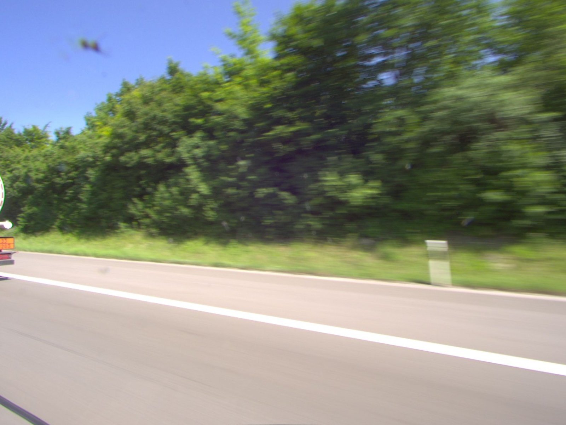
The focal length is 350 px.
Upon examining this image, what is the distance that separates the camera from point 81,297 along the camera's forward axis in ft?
22.9

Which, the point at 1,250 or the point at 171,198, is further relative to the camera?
the point at 171,198

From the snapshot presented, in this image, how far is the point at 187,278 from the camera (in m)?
9.51

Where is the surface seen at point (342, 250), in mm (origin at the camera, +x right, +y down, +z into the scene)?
(2254, 1399, 13176)

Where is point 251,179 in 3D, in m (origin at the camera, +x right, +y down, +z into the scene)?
(-1.41, -1.42, 15.62)

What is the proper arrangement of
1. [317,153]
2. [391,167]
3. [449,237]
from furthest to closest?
[317,153] → [391,167] → [449,237]

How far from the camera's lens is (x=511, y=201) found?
10.7 m

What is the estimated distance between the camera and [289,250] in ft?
46.8

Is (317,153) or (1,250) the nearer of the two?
(1,250)

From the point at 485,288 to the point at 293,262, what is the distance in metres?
6.43

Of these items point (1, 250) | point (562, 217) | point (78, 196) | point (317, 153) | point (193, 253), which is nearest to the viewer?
point (1, 250)

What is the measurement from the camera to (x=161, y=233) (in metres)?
19.7

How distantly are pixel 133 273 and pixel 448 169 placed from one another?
1096 centimetres

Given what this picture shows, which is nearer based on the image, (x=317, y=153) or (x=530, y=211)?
(x=530, y=211)

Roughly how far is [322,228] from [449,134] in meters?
5.60

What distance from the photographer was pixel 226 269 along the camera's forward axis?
11.6 metres

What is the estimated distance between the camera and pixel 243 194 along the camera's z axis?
1581cm

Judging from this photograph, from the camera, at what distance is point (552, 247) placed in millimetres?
10272

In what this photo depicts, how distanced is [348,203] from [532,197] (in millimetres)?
5862

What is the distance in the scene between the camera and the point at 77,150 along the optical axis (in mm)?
25192

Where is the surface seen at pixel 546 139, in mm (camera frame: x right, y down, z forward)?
(7900, -2110, 10596)

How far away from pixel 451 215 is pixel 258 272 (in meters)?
6.82

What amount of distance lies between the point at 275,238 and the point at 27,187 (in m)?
23.8
